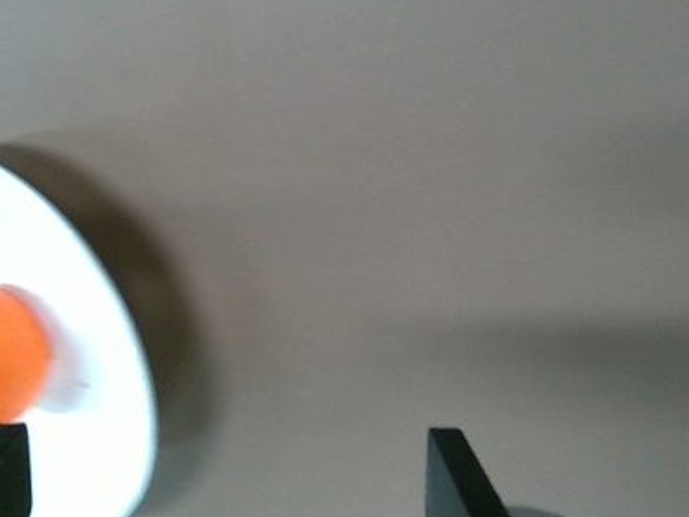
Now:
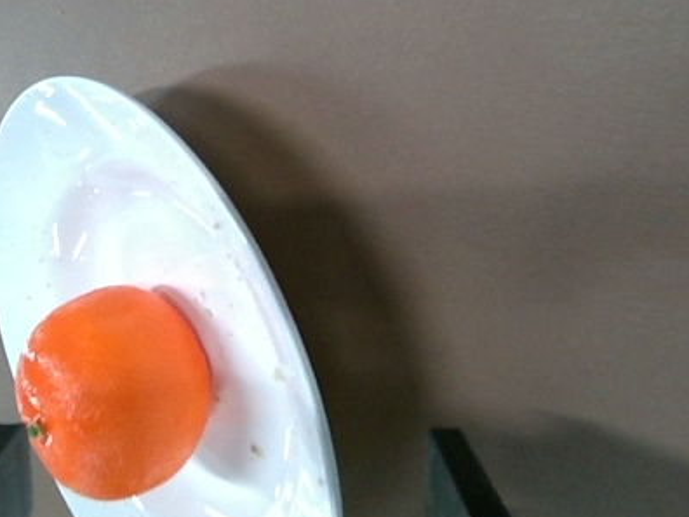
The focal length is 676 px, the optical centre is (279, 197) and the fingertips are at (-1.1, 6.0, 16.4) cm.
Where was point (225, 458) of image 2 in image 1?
[59, 397]
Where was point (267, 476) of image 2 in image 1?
[94, 399]
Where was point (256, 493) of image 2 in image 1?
[84, 414]
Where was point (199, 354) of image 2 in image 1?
[36, 327]
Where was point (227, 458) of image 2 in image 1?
[63, 393]
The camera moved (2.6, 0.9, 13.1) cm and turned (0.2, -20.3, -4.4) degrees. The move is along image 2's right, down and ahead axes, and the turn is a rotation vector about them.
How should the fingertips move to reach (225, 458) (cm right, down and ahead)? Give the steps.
In image 1: (59, 397)
Lens distortion: small
Without the rotation = (59, 397) rotated by (-0.2, 20.3, 4.4) degrees = (292, 382)
Parallax in y = 382 - 458 = -76 px
Pixels from centre = 382 - 197 = 185 px
Depth = (focal length * move down - pixels from centre * move ahead) / parallax = (676 * 0.9 - 185 * 13.1) / (-76) = (608.4 - 2423.5) / (-76) = -1815.1 / (-76) = 23.9 cm
Right of the camera = (x - centre x) * depth / focal length = (225 - 279) * 23.9 / 676 = -1.9 cm
Down from the camera = (y - centre y) * depth / focal length = (458 - 197) * 23.9 / 676 = 9.2 cm
From the fingertips = (right, down, depth) - fingertips = (-1.9, 9.2, 23.9) - (-1.1, 6.0, 16.4) = (-0.8, 3.2, 7.5) cm
Between the fingers? no
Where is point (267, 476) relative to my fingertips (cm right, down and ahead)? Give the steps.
In image 1: (94, 399)
Lens distortion: small
Without the rotation = (94, 399) rotated by (-0.2, 20.3, 4.4) degrees = (323, 389)
Parallax in y = 389 - 476 = -87 px
Pixels from centre = 389 - 197 = 192 px
Depth = (focal length * move down - pixels from centre * move ahead) / parallax = (676 * 0.9 - 192 * 13.1) / (-87) = (608.4 - 2515.2) / (-87) = -1906.8 / (-87) = 21.9 cm
Right of the camera = (x - centre x) * depth / focal length = (267 - 279) * 21.9 / 676 = -0.4 cm
Down from the camera = (y - centre y) * depth / focal length = (476 - 197) * 21.9 / 676 = 9.0 cm
From the fingertips = (right, down, depth) - fingertips = (-0.4, 9.0, 21.9) - (-1.1, 6.0, 16.4) = (0.7, 3.0, 5.5) cm
Between the fingers? no
